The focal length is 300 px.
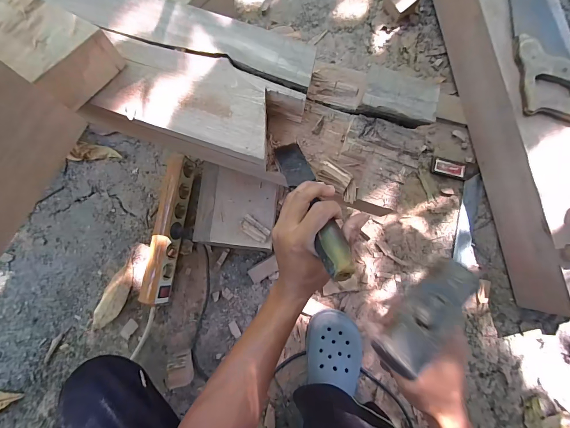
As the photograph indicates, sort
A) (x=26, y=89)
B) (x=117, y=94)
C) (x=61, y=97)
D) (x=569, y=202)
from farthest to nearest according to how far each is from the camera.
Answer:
1. (x=569, y=202)
2. (x=117, y=94)
3. (x=61, y=97)
4. (x=26, y=89)

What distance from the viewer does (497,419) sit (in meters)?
0.63

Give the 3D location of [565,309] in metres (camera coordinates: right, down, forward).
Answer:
(0.514, 0.175, 0.545)

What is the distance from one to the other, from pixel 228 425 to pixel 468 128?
0.78 metres

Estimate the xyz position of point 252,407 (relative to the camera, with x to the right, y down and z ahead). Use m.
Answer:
(-0.037, 0.215, 0.331)

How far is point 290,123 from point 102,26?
0.28 metres

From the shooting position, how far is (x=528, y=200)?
1.923ft

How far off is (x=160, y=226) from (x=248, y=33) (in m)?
0.42

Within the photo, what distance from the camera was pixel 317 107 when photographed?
466mm

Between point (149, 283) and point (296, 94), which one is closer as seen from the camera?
point (296, 94)

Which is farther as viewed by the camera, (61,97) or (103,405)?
(103,405)

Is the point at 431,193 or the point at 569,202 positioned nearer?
the point at 569,202

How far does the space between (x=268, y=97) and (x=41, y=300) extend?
0.68 meters

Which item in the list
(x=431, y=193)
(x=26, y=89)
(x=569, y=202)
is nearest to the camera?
(x=26, y=89)

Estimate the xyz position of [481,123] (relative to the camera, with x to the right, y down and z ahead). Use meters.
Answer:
(0.450, -0.207, 0.683)

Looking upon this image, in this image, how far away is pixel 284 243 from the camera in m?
0.34

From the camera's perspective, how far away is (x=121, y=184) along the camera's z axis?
28.06 inches

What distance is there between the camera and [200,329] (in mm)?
660

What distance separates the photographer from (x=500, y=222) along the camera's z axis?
669mm

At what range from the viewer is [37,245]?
0.68m

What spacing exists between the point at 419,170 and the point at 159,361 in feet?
2.46

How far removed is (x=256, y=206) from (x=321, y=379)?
353mm

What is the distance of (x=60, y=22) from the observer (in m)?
0.33
